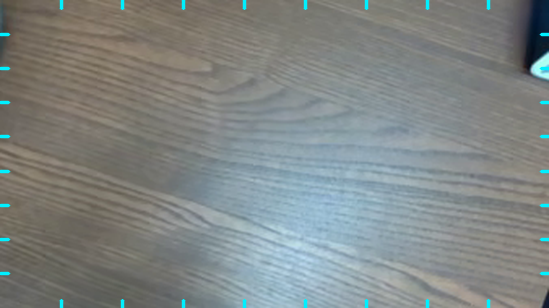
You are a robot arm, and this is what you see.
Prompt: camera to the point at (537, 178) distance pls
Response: 49.7 centimetres

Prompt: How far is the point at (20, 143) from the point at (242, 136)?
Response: 18.7 centimetres

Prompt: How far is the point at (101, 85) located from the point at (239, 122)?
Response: 12.4 centimetres

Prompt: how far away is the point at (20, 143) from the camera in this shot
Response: 43.2 centimetres

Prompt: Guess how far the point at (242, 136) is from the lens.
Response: 46.1 centimetres

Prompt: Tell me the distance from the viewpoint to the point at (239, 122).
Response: 46.3 centimetres

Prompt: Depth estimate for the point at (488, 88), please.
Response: 50.5 centimetres

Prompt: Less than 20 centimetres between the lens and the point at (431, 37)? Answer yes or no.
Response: no

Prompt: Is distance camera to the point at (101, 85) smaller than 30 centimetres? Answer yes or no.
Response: no

